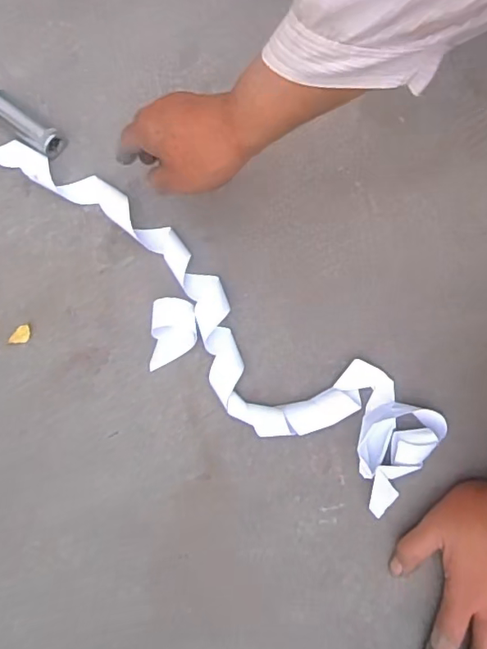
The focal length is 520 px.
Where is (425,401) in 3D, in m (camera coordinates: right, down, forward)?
(0.160, 0.064, 0.459)

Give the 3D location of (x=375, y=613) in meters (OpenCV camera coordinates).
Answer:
(0.111, 0.233, 0.451)

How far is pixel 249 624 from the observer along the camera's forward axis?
464mm

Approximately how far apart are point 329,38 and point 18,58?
398mm

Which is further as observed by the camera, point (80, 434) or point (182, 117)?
point (80, 434)

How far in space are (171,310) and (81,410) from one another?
12.4cm

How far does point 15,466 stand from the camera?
493mm

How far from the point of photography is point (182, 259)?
18.56 inches

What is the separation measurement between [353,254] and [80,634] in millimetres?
405

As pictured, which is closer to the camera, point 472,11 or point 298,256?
point 472,11

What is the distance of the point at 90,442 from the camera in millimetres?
487

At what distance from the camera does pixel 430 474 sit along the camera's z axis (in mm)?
455

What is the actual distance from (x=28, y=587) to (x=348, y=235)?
0.418 m

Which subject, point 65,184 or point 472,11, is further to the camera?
point 65,184

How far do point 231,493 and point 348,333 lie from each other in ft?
0.568

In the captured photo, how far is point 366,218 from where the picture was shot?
0.479 meters

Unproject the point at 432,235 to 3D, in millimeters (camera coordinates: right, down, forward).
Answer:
(177, -85, 472)

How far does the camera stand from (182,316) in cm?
46.0

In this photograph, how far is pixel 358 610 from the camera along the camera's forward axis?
1.488 feet

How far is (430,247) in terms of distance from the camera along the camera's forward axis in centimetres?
47.2

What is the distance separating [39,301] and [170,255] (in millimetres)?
130

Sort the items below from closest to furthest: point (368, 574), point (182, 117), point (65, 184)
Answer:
point (182, 117), point (368, 574), point (65, 184)

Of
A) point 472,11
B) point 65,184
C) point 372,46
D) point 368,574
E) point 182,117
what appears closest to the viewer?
point 472,11
